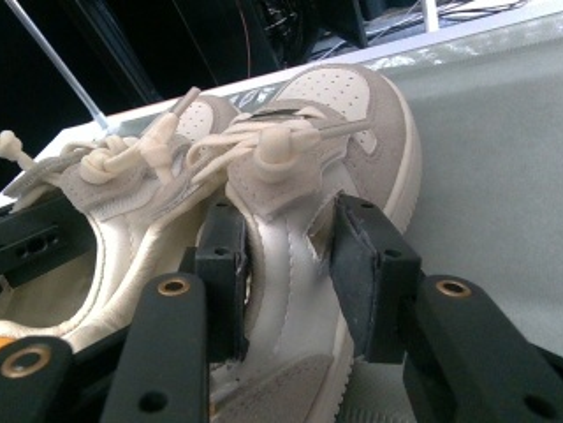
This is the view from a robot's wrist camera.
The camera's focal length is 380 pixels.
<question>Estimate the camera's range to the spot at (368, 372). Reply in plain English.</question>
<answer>The spot at (368, 372) sits 12.5 cm from the camera.</answer>
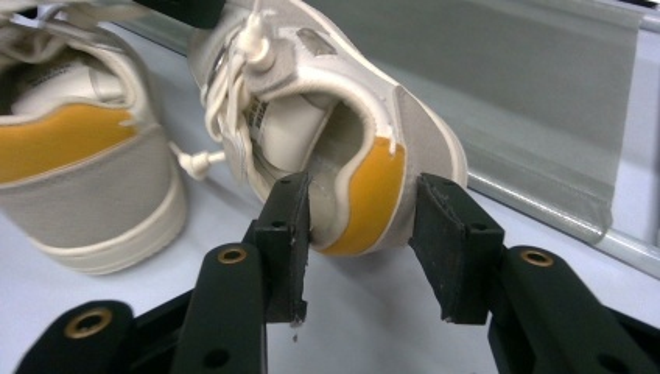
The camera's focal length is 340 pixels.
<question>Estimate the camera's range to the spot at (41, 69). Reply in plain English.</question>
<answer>The spot at (41, 69) sits 14.6 cm from the camera.</answer>
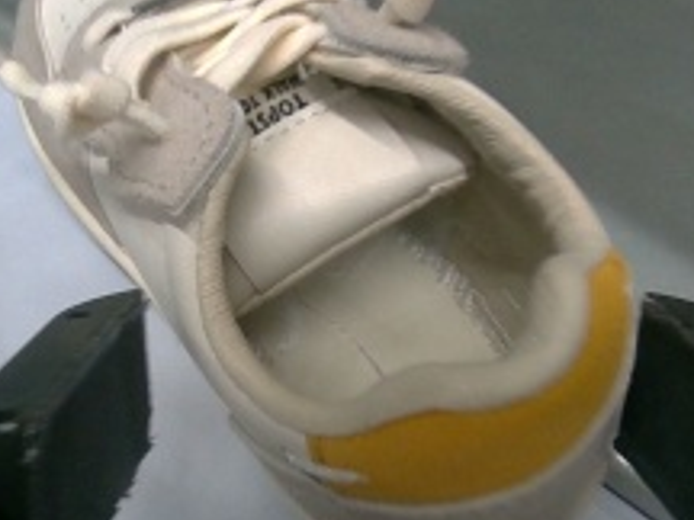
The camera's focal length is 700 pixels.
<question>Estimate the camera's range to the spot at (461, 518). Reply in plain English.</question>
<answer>The spot at (461, 518) sits 9.2 cm from the camera.</answer>
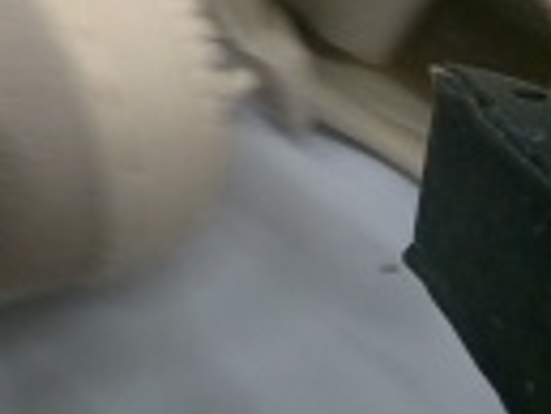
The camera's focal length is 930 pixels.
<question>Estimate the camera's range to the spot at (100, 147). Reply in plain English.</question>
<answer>The spot at (100, 147) sits 11.9 cm from the camera.</answer>
